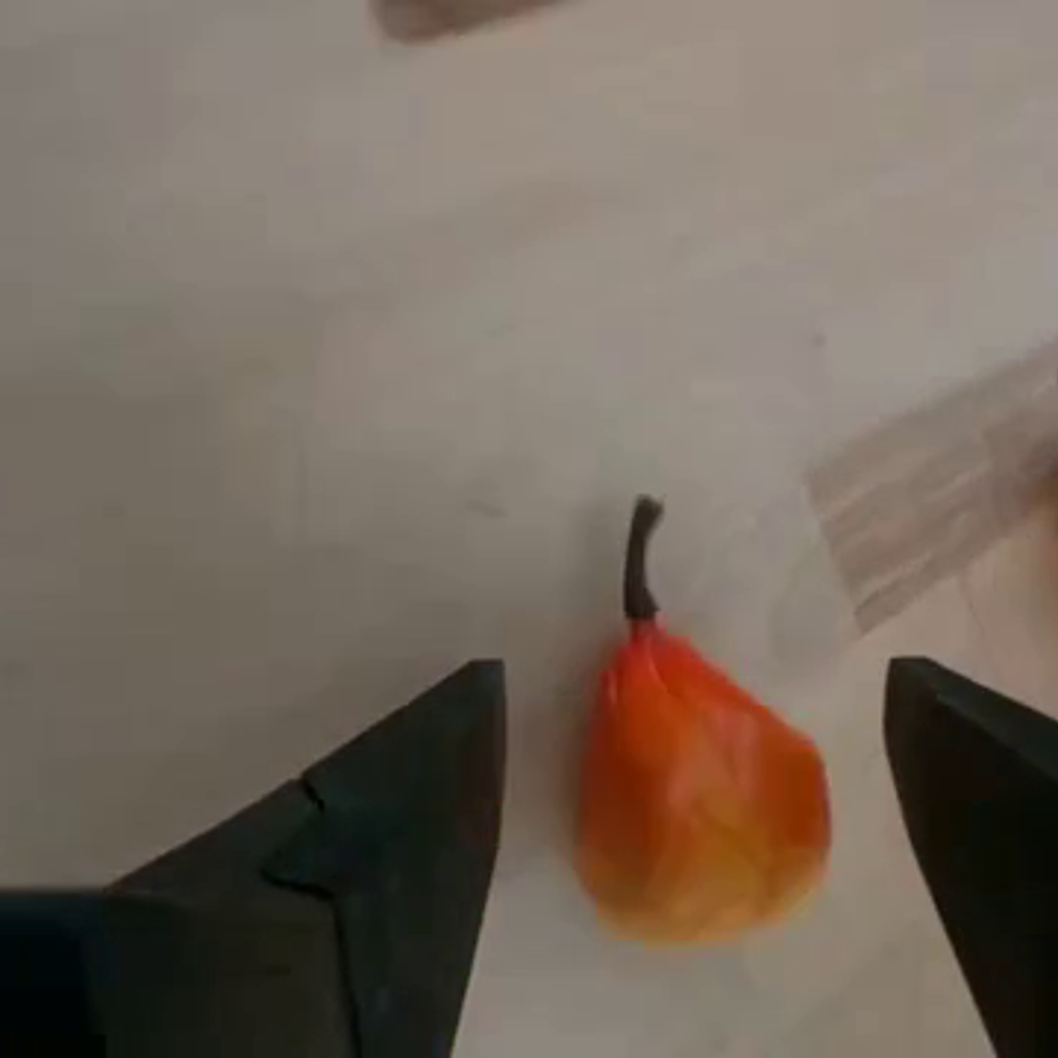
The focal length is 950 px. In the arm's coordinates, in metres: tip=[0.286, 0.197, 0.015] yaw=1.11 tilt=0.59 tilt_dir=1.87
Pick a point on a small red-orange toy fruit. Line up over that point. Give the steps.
Small red-orange toy fruit: pixel (703, 806)
Where the gripper would land: (695, 695)
Offset right in the image ≈ -0.002 m
Offset up in the image ≈ -0.012 m
Image right, in the arm's axes = (cos(yaw), sin(yaw)) = (cos(1.11), sin(1.11)) = (0.445, 0.896)
Image up, in the arm's axes = (-sin(yaw), cos(yaw)) = (-0.896, 0.445)
Move = offset right × image right + offset up × image up = -0.002 × (0.445, 0.896) + (-0.012) × (-0.896, 0.445) = (0.010, -0.007) m
Target = tip + move = (0.286, 0.197) + (0.010, -0.007) = (0.296, 0.190) m
Distance to move = √(0.010² + (-0.007)²) = 0.012 m
Already lined up (within 0.02 m)? 0.012 < 0.02, so yes
